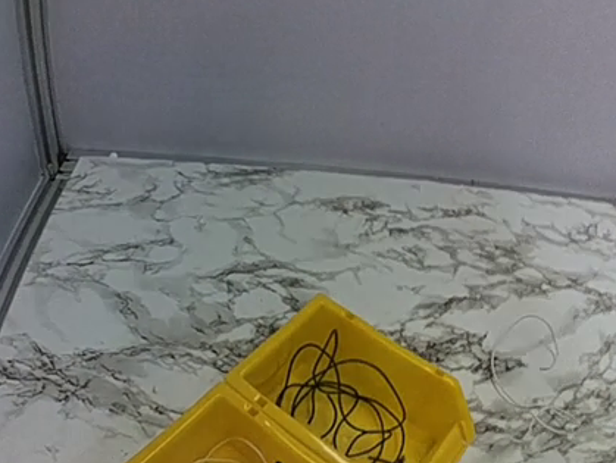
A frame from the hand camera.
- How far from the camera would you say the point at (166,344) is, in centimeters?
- 45.4 centimeters
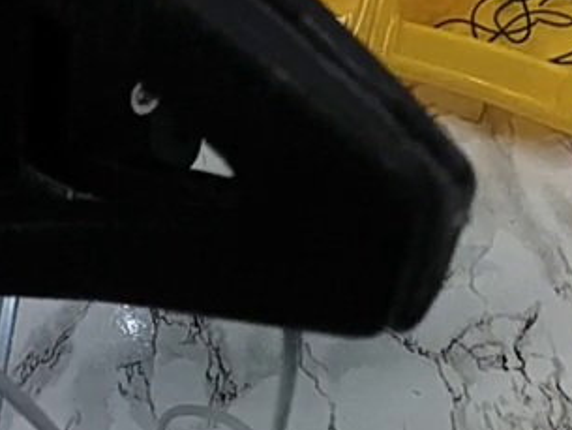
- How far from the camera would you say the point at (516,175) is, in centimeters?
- 29.7 centimeters
